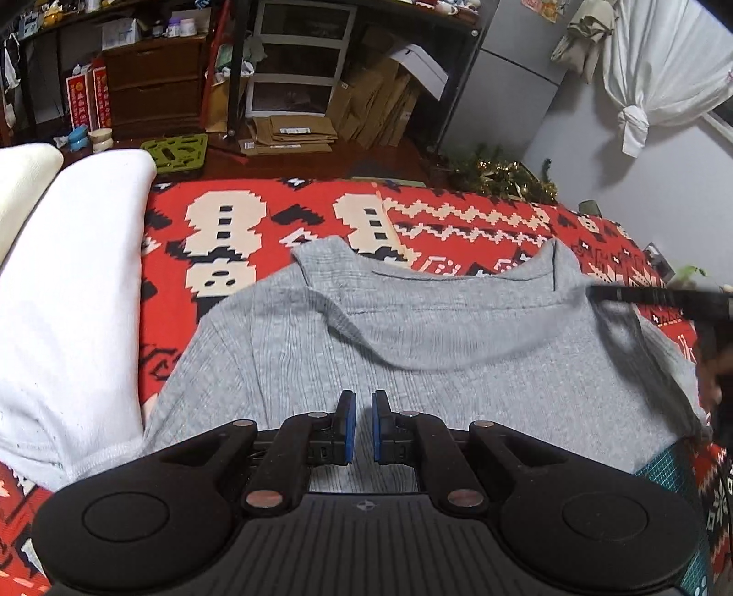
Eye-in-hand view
Depth to the green tray at x=177, y=156, please.
1043 millimetres
Range to pixel x=367, y=103?
1322 millimetres
What is the direct line distance between pixel x=254, y=222 and the red patterned blanket at x=293, y=206?
41 millimetres
From this vantage point, how far off is the red patterned blanket at x=293, y=206?
287 millimetres
Looking at this photo, what's the depth of pixel x=160, y=167?
985 millimetres
Give an estimate of the distance between the tinsel garland at x=504, y=177 and pixel x=160, y=167.
1460 millimetres
